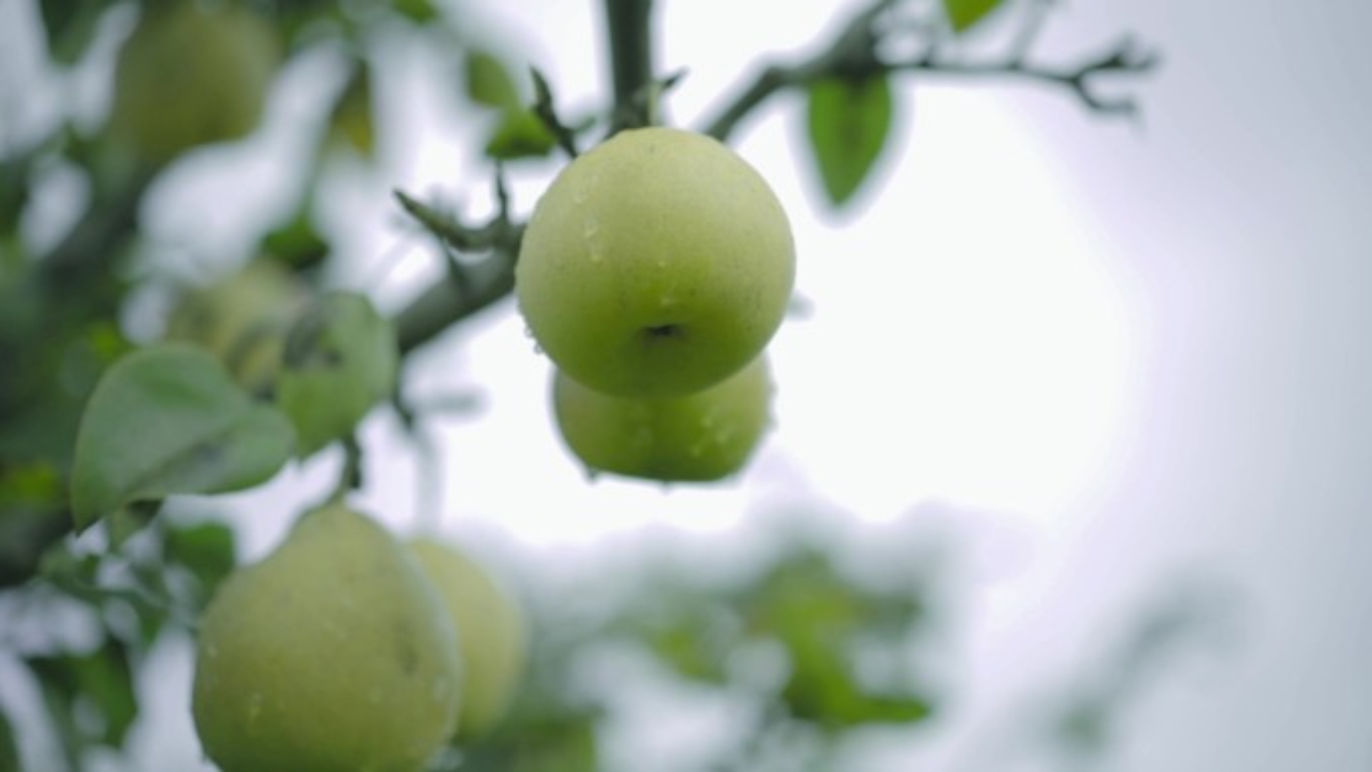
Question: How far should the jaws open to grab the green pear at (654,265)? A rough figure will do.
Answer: about 75 mm

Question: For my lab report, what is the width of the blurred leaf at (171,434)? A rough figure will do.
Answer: about 45 mm

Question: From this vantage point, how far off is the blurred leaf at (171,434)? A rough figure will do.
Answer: about 684 mm

